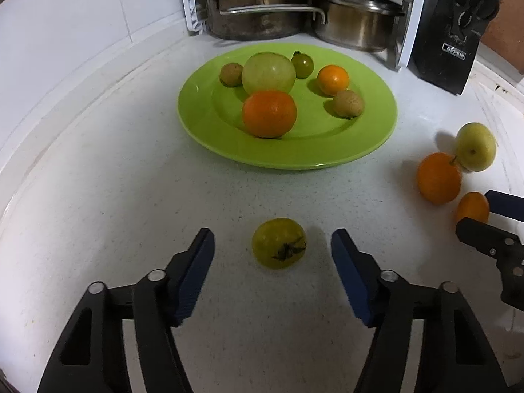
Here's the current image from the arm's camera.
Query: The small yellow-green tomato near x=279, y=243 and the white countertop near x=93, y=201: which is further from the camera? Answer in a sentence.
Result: The white countertop lies farther out.
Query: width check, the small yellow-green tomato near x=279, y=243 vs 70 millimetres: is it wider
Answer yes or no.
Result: No.
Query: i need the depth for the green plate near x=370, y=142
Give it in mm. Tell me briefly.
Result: 159 millimetres.
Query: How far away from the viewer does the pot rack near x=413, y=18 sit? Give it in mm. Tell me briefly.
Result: 193 millimetres from the camera.
